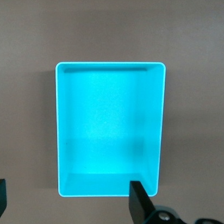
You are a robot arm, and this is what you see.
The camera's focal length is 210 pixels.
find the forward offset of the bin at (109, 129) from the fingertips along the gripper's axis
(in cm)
41.2
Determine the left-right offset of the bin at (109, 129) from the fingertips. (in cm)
8.6 to the right
